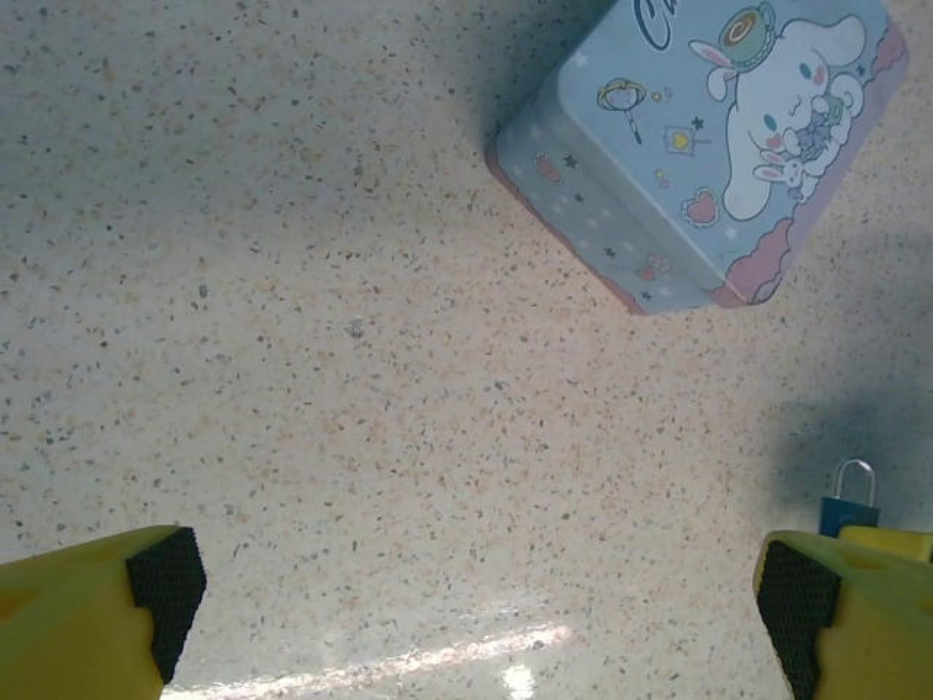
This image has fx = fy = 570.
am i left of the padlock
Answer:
yes
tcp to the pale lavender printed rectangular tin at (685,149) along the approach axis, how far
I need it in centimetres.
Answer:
17.0 cm more.
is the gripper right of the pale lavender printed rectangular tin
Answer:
no
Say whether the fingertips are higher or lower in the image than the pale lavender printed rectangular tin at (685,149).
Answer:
In the image, the fingertips appear lower than the pale lavender printed rectangular tin at (685,149).
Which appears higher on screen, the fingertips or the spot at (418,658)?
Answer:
The fingertips are higher in the camera image.
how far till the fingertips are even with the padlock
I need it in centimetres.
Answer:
15.7 cm.
